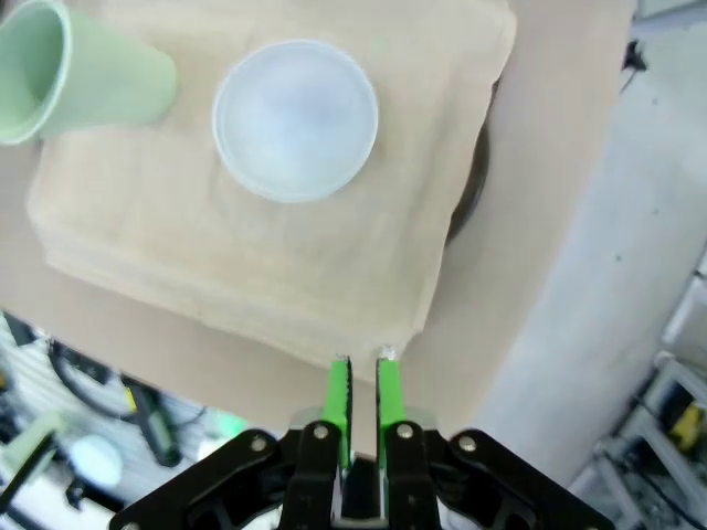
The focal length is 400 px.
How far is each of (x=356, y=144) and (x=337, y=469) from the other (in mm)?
253

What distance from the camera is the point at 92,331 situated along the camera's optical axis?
1.245ft

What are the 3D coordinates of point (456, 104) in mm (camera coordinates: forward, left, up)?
(287, -76, 132)

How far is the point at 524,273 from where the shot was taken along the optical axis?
0.344m

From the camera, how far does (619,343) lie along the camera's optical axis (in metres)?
1.341

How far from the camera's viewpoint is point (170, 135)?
0.305 m

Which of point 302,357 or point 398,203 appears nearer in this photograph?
point 398,203

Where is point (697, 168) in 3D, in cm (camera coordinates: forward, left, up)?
(110.1, -129.6, 40.4)

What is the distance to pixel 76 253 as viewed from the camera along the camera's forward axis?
0.347m

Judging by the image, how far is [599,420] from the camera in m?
1.471

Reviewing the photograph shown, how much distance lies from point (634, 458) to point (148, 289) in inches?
73.47

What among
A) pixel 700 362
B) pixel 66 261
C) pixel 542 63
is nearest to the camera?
pixel 542 63

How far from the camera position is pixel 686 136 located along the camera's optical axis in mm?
1069

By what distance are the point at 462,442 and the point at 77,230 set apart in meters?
0.386

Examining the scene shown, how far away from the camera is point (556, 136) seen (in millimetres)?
302

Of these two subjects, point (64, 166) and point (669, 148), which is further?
point (669, 148)

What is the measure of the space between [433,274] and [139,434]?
614 mm

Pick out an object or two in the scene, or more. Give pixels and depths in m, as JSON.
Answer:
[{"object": "pale bowl", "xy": [295, 118], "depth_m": 0.296}]
